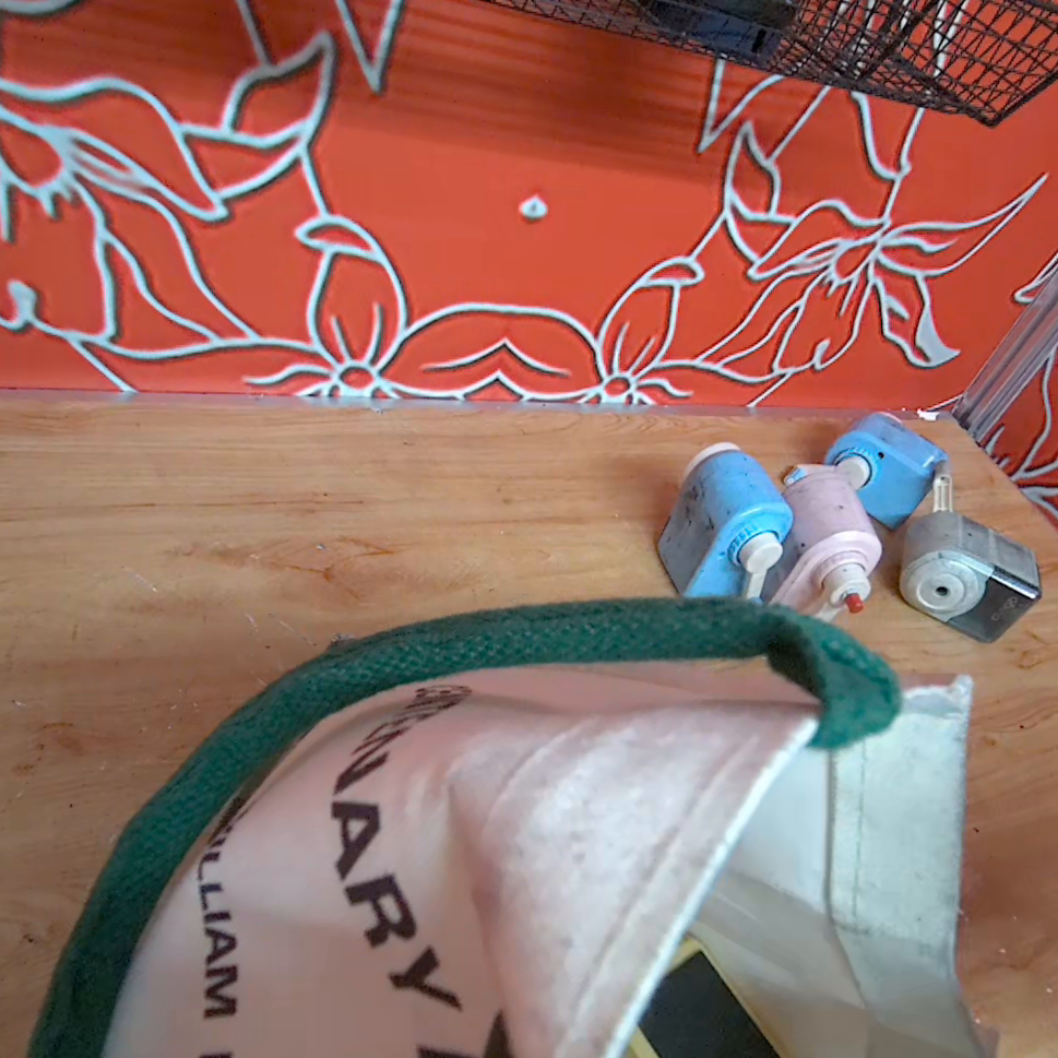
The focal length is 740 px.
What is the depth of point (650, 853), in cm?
8.7
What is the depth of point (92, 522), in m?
0.42
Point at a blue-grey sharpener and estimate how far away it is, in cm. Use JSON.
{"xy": [730, 521], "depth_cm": 46.4}
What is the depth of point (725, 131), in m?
0.51
